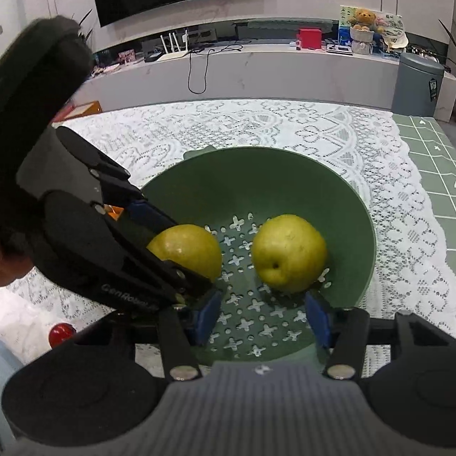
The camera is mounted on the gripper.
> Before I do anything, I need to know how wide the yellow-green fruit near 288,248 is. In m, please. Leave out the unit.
0.059
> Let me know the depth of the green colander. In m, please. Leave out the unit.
0.272
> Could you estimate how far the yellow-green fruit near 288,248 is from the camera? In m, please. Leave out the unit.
0.198
